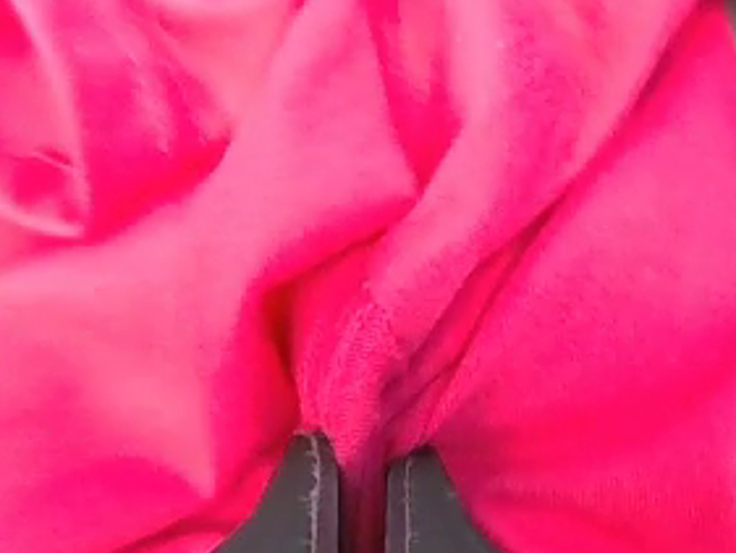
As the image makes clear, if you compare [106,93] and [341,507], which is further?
[106,93]

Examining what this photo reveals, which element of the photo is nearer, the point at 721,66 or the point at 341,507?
the point at 341,507

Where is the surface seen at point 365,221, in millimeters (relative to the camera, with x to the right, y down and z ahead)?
(0, -7, 134)

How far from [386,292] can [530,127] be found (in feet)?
0.096

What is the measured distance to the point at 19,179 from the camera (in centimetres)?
16.3

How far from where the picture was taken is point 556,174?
0.137m

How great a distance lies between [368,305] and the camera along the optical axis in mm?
129

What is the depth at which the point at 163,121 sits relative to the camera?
0.155 metres

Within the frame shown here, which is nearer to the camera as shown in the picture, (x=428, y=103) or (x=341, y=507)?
(x=341, y=507)

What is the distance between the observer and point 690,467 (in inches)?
5.35

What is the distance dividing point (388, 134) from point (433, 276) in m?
0.022

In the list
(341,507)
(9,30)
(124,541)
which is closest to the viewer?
(341,507)

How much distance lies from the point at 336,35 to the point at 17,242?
6.1cm

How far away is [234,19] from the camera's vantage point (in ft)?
0.514

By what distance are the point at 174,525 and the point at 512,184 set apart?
6.7cm

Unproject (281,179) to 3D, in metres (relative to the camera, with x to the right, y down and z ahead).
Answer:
(-0.011, -0.013, 0.137)

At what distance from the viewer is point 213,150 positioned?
0.159m

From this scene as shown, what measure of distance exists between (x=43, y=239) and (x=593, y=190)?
8.4 centimetres

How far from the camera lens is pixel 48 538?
0.146 metres

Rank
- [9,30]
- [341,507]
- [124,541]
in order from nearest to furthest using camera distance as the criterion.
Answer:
1. [341,507]
2. [124,541]
3. [9,30]

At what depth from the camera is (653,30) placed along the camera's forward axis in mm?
144

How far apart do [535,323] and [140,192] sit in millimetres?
63

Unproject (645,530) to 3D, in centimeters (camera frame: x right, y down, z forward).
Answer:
(3.8, 3.5, 13.7)
